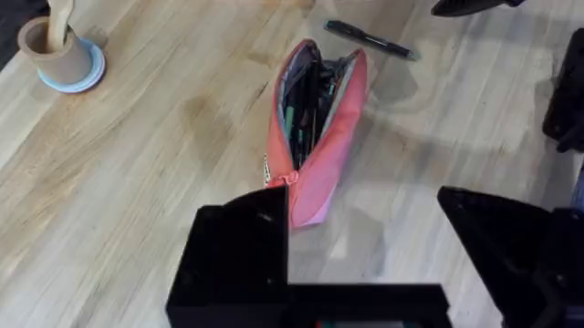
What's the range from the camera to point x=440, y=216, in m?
0.438m
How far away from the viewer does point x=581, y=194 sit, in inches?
18.0in
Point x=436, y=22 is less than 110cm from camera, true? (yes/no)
yes
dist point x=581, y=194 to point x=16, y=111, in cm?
76.4cm
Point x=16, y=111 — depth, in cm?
43.1cm
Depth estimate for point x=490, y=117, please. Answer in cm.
47.9cm
